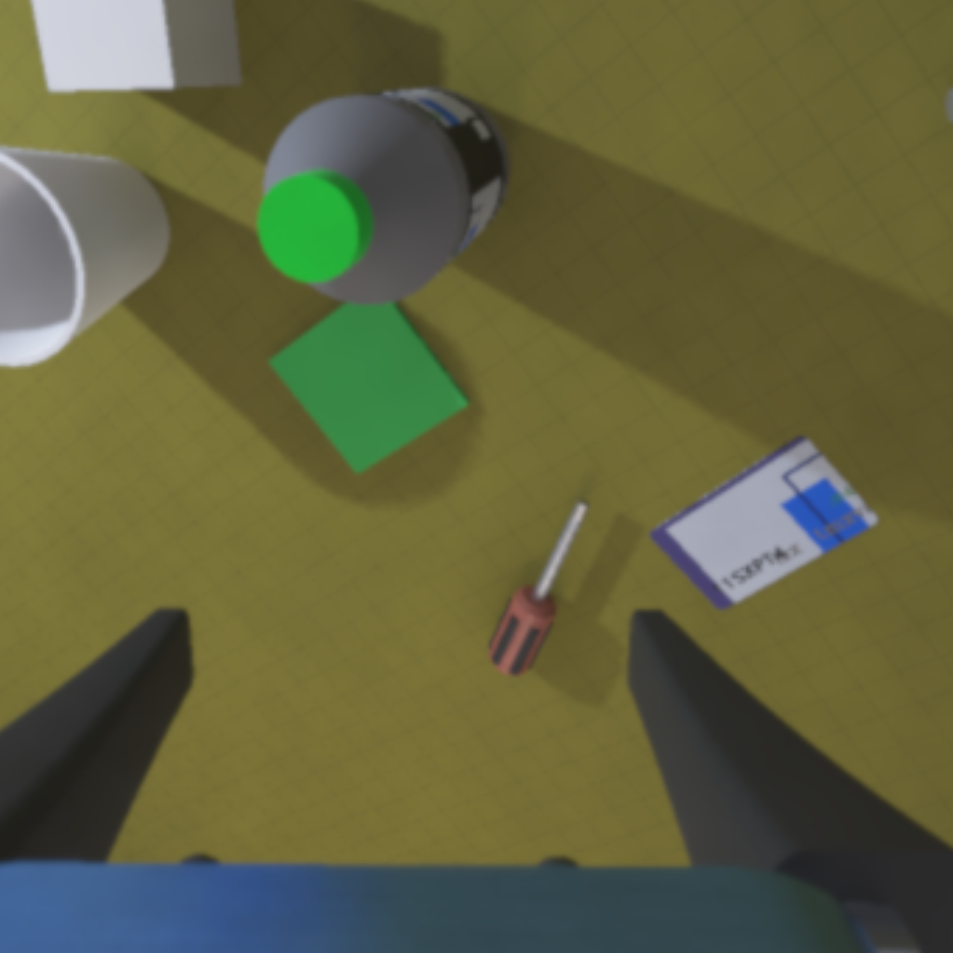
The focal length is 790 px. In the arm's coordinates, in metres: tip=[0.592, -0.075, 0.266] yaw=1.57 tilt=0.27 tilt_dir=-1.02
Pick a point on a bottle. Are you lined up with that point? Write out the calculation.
Bottle: at (381, 191)
Spot straight below the gripper: (553, 299)
Error right in the image ~ -0.040 m
Error up in the image ~ 0.063 m
Image right, in the arm's axes = (cos(yaw), sin(yaw)) = (cos(1.57), sin(1.57)) = (0.001, 1.000)
Image up, in the arm's axes = (-sin(yaw), cos(yaw)) = (-1.000, 0.001)
Move = error right * image right + error up * image up = -0.040 * (0.001, 1.000) + 0.063 * (-1.000, 0.001) = (-0.063, -0.040) m
New position = tip + move = (0.592, -0.075) + (-0.063, -0.040) = (0.529, -0.115) m
Length of the move = sqrt((-0.063)**2 + (-0.040)**2) = 0.075 m
Lined up (within 0.02 m)? 0.075 >= 0.02, so no
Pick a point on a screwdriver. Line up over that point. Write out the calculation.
Screwdriver: at (532, 610)
Spot straight below the gripper: (553, 299)
Error right in the image ~ 0.000 m
Error up in the image ~ -0.153 m
Image right, in the arm's axes = (cos(yaw), sin(yaw)) = (cos(1.57), sin(1.57)) = (0.001, 1.000)
Image up, in the arm's axes = (-sin(yaw), cos(yaw)) = (-1.000, 0.001)
Move = error right * image right + error up * image up = 0.000 * (0.001, 1.000) + (-0.153) * (-1.000, 0.001) = (0.153, 0.000) m
New position = tip + move = (0.592, -0.075) + (0.153, 0.000) = (0.745, -0.075) m
Length of the move = sqrt(0.153**2 + 0.000**2) = 0.153 m
Lined up already (within 0.02 m)? 0.153 >= 0.02, so no
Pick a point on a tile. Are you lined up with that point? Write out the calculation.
Tile: at (370, 381)
Spot straight below the gripper: (553, 299)
Error right in the image ~ -0.086 m
Error up in the image ~ -0.047 m
Image right, in the arm's axes = (cos(yaw), sin(yaw)) = (cos(1.57), sin(1.57)) = (0.001, 1.000)
Image up, in the arm's axes = (-sin(yaw), cos(yaw)) = (-1.000, 0.001)
Move = error right * image right + error up * image up = -0.086 * (0.001, 1.000) + (-0.047) * (-1.000, 0.001) = (0.047, -0.086) m
New position = tip + move = (0.592, -0.075) + (0.047, -0.086) = (0.639, -0.161) m
Length of the move = sqrt(0.047**2 + (-0.086)**2) = 0.098 m
Lined up (within 0.02 m)? 0.098 >= 0.02, so no
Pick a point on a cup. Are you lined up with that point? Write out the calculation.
Cup: at (18, 250)
Spot straight below the gripper: (553, 299)
Error right in the image ~ -0.254 m
Error up in the image ~ 0.015 m
Image right, in the arm's axes = (cos(yaw), sin(yaw)) = (cos(1.57), sin(1.57)) = (0.001, 1.000)
Image up, in the arm's axes = (-sin(yaw), cos(yaw)) = (-1.000, 0.001)
Move = error right * image right + error up * image up = -0.254 * (0.001, 1.000) + 0.015 * (-1.000, 0.001) = (-0.015, -0.254) m
New position = tip + move = (0.592, -0.075) + (-0.015, -0.254) = (0.577, -0.329) m
Length of the move = sqrt((-0.015)**2 + (-0.254)**2) = 0.254 m
Lined up (within 0.02 m)? 0.254 >= 0.02, so no
